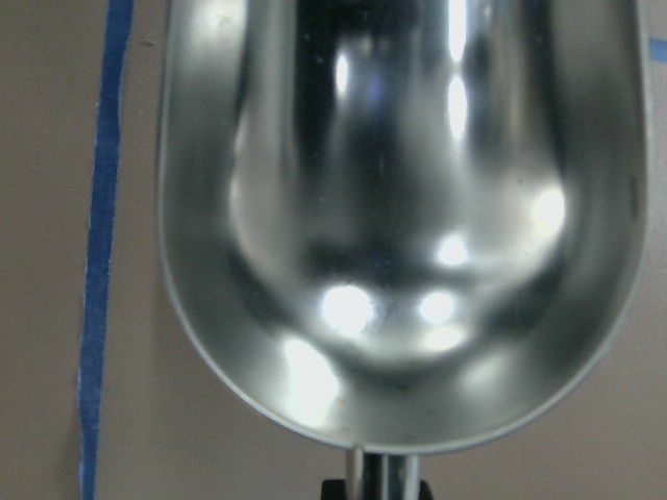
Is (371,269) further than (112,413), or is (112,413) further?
(112,413)

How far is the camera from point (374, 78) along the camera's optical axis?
0.15m

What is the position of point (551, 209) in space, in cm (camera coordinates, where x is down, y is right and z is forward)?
(-1.1, 6.4, 14.1)

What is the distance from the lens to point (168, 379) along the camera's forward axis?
0.704ft

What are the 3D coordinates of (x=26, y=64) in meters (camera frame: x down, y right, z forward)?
(-0.073, -0.121, 0.188)

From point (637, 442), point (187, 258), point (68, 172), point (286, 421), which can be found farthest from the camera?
point (637, 442)

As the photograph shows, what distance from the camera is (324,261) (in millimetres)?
138

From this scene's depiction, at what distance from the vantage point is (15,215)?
195 millimetres

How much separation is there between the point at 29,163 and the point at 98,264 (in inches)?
1.90

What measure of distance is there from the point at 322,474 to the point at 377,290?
5.43 inches

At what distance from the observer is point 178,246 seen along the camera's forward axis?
0.452ft

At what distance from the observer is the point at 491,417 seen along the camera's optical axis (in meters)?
0.12

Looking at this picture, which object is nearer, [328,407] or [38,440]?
[328,407]

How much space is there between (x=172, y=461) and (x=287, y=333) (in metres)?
0.13

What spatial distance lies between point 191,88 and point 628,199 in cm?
13.2

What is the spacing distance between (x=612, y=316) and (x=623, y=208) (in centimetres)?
3.2

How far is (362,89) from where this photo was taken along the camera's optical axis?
0.480 ft

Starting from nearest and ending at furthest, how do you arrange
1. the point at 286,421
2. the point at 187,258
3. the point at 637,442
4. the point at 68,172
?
the point at 286,421, the point at 187,258, the point at 68,172, the point at 637,442

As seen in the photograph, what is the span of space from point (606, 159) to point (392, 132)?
0.06 m

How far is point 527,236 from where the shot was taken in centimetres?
14.0

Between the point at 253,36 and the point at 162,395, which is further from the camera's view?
the point at 162,395

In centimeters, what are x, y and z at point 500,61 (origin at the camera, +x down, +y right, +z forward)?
(-5.6, 4.9, 14.3)

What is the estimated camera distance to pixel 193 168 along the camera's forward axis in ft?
0.47
